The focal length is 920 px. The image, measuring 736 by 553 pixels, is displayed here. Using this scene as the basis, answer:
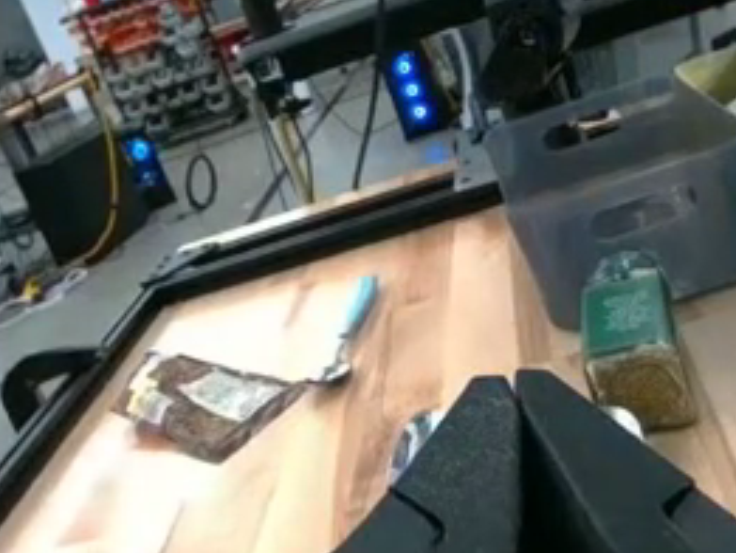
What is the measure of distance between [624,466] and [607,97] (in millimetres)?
623

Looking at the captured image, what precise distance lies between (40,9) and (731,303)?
530.2 centimetres

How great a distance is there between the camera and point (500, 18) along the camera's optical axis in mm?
673

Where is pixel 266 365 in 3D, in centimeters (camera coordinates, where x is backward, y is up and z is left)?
(-62.2, -5.9, 6.7)

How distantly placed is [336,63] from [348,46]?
29mm

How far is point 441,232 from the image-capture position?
734 mm

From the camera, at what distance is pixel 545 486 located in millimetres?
81

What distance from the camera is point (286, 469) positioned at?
1.596ft

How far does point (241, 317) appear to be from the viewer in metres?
0.72

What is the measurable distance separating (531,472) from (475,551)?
2.0 cm

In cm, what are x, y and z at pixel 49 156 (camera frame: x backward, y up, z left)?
(-438.0, 56.8, 149.5)

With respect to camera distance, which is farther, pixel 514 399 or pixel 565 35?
pixel 565 35

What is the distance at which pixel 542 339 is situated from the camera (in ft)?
1.69

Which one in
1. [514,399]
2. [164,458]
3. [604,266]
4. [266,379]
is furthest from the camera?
[266,379]

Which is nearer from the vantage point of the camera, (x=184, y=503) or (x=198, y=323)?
(x=184, y=503)

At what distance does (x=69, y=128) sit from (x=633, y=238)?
16.351 ft

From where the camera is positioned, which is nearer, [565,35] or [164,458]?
[164,458]

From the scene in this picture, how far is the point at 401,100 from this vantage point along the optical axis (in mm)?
4029

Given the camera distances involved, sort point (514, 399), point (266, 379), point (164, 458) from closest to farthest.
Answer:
point (514, 399), point (164, 458), point (266, 379)

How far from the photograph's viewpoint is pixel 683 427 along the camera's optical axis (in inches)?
15.40

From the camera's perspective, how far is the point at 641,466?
0.258 feet

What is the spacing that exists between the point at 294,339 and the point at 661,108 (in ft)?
1.01

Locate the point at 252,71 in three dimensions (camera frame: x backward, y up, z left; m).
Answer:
(-1.254, 0.280, 0.156)
